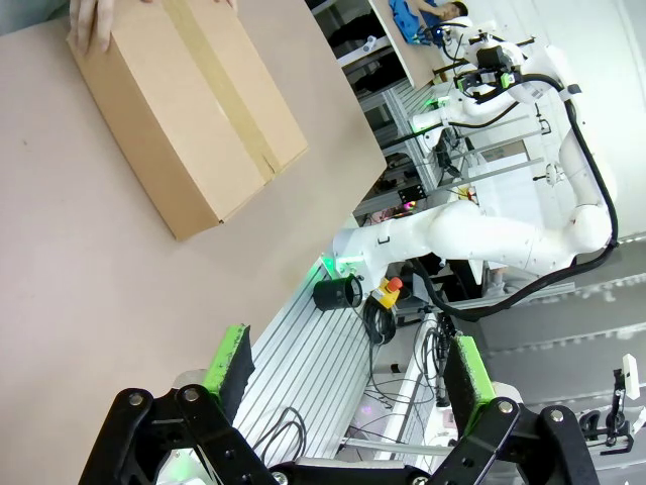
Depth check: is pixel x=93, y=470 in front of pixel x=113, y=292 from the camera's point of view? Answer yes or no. yes
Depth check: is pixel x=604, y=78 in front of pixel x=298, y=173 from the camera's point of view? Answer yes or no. no
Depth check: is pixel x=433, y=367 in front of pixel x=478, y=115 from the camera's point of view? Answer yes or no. yes
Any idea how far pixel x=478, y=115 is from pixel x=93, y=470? 211.9 cm
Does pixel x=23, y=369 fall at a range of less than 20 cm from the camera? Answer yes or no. no
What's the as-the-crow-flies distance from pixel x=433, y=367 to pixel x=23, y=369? 115.2 cm
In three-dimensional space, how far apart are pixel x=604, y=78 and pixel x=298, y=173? 290.9 cm
